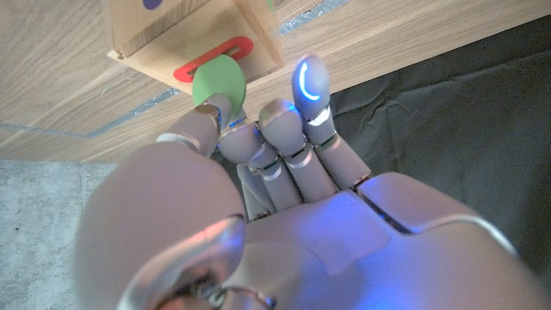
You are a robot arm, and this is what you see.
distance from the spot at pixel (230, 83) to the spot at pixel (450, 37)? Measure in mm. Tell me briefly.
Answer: 446 millimetres
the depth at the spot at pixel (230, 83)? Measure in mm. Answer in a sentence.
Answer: It's about 120 millimetres away.
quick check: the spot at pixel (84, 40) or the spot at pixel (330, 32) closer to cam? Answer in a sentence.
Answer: That would be the spot at pixel (84, 40).
